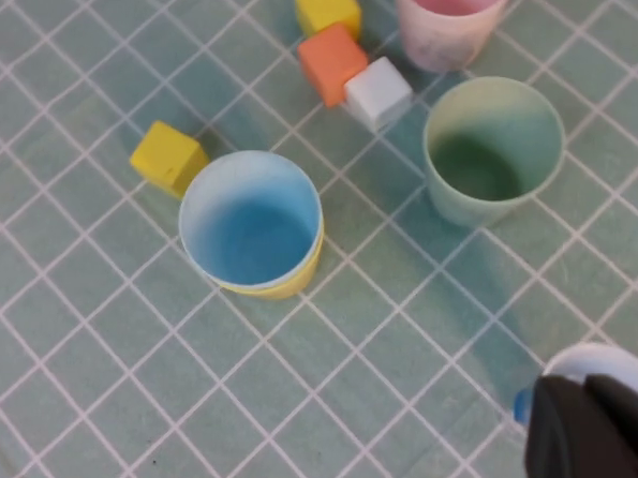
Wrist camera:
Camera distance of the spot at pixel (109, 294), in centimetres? Close to 46.6 cm.
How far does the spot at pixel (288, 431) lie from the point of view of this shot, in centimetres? 43.3 cm.
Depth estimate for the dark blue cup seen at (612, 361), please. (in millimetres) Roughly 317 mm from the viewpoint.
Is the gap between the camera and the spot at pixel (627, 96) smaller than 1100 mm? yep
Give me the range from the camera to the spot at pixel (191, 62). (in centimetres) Depth: 51.0 cm.
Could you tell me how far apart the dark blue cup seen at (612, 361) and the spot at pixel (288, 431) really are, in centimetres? Looks like 21.1 cm.
